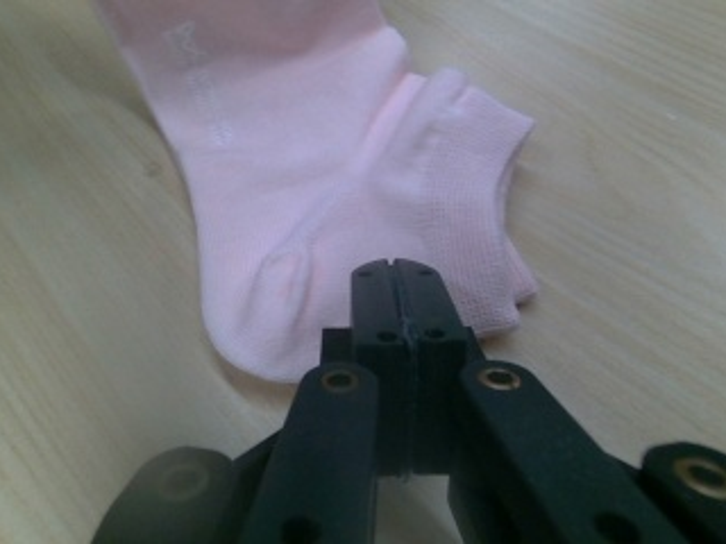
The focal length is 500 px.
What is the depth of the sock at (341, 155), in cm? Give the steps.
Real span ≈ 9.0 cm
Edges: (191, 191), (518, 113)
Span in pixels = √((518 − 191)² + (191 − 113)²) = 336 px
Depth = focal length × real span / span in pixels = 500 × 9.0 / 336 = 13.4 cm
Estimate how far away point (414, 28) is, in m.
0.184
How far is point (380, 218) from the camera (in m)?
0.117
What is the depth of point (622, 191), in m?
0.138
